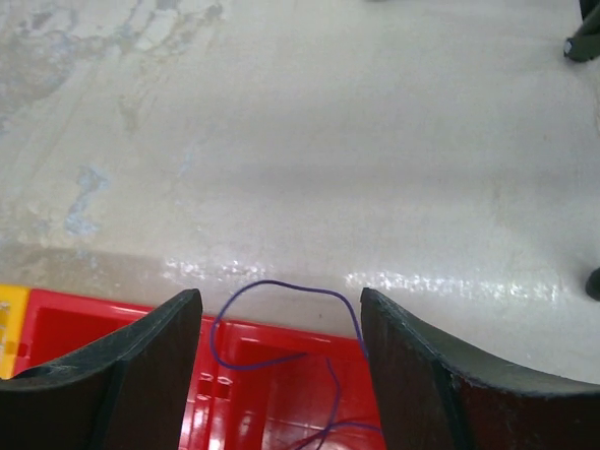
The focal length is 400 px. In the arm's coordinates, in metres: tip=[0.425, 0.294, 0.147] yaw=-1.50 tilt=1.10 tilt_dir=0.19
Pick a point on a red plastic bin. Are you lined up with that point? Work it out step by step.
Red plastic bin: at (259, 432)
Where the gripper would land if lowered straight down: (325, 315)
Error right in the image ≈ -0.044 m
Error up in the image ≈ -0.076 m
Image right, in the arm's axes = (cos(yaw), sin(yaw)) = (cos(-1.50), sin(-1.50)) = (0.071, -0.997)
Image up, in the arm's axes = (-sin(yaw), cos(yaw)) = (0.997, 0.071)
Move = error right × image right + error up × image up = -0.044 × (0.071, -0.997) + (-0.076) × (0.997, 0.071) = (-0.079, 0.038) m
Target = tip + move = (0.425, 0.294) + (-0.079, 0.038) = (0.346, 0.332) m
Length of the move = √((-0.079)² + 0.038²) = 0.088 m
Lined up (within 0.02 m)? 0.088 ≥ 0.02, so no
